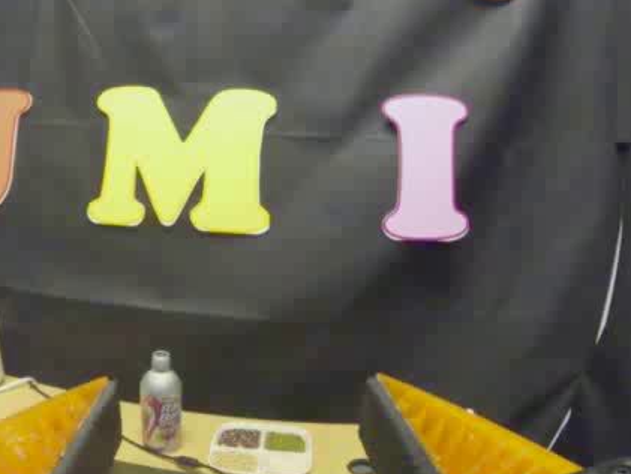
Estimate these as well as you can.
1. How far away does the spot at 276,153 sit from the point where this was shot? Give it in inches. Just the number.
36.2
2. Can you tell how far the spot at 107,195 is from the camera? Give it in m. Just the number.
0.896
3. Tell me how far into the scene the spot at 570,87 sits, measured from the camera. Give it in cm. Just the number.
91.2
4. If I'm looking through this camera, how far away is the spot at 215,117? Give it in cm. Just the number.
91.3
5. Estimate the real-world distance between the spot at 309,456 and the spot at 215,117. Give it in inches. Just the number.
28.5
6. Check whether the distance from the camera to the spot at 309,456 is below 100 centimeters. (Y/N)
Y
